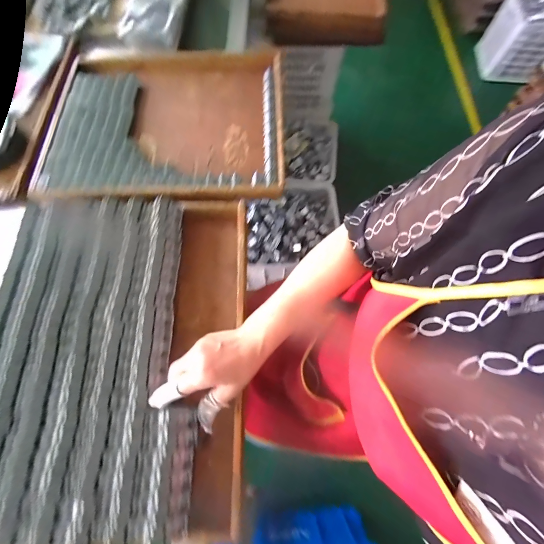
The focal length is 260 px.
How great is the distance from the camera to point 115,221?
435 millimetres

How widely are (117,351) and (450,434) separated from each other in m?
0.41

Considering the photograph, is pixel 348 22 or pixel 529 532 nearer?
pixel 529 532

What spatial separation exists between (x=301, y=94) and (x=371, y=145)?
3.711 feet

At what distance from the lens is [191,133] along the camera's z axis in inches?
22.43

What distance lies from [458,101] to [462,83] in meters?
0.11

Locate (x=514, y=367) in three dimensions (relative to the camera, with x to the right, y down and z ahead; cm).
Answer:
(14.8, 5.8, 15.6)

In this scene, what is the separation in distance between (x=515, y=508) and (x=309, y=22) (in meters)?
1.22

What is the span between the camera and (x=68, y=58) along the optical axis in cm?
66.5

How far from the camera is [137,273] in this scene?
42.2 centimetres

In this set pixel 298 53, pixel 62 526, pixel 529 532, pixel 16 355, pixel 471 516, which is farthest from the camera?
pixel 298 53

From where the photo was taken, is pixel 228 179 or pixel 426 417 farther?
pixel 228 179

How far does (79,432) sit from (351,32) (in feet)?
4.14

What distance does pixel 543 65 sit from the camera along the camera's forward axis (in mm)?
1313

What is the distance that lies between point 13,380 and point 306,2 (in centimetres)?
152.9

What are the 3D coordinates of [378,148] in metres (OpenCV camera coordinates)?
(0.853, -0.989, 2.048)

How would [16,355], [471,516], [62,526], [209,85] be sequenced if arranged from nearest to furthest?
[471,516], [62,526], [16,355], [209,85]

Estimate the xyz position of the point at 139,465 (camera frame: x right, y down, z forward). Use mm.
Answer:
(-177, 258, 342)

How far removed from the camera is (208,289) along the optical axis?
47.5 cm

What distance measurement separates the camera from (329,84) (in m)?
1.79

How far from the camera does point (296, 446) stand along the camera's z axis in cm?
53.9

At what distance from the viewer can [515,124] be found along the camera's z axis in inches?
6.13

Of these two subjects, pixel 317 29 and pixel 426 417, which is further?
pixel 317 29
